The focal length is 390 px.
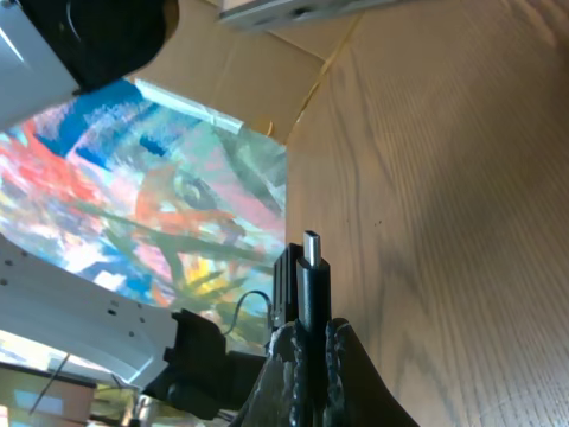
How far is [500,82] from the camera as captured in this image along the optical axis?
298 millimetres

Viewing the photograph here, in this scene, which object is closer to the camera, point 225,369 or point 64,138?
point 225,369

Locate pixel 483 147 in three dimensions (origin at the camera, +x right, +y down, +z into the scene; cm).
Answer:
(15.7, -5.2, 29.4)

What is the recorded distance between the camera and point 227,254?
4.001ft

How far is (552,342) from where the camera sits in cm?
20.0

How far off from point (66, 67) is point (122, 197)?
3.020 feet

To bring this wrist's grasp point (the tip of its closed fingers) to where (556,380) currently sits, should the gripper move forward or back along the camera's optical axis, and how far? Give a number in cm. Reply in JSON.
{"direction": "forward", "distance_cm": 9.7}

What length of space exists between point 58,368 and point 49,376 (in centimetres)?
3.9

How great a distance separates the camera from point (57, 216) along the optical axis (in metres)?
1.129

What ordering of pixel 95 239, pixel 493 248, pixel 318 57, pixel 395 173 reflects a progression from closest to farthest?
pixel 493 248 → pixel 395 173 → pixel 318 57 → pixel 95 239

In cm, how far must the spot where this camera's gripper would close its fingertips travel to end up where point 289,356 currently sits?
2.1

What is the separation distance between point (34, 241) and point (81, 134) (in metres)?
0.498

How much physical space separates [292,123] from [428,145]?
529 millimetres

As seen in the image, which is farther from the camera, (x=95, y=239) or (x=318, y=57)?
(x=95, y=239)

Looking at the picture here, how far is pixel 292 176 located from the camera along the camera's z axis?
0.746 meters

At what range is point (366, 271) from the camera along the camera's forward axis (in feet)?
1.294

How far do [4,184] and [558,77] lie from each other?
1.224m

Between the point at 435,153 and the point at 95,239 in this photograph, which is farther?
the point at 95,239

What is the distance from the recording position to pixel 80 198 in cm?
107.2

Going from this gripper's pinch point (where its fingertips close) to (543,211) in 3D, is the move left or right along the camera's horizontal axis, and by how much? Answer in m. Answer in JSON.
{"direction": "right", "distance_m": 0.156}

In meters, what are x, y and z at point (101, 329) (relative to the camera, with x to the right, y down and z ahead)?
(-0.161, 0.102, 0.347)

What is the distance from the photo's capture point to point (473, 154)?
0.301 metres

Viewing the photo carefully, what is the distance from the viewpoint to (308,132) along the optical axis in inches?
28.62

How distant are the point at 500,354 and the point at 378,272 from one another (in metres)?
0.157

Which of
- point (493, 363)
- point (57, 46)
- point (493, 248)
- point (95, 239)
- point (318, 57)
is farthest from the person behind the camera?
point (95, 239)

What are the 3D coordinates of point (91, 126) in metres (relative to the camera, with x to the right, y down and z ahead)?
(-0.440, -0.200, 0.901)

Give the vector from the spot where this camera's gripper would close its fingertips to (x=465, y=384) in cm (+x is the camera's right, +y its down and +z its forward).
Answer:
(11.3, 7.7, 14.9)
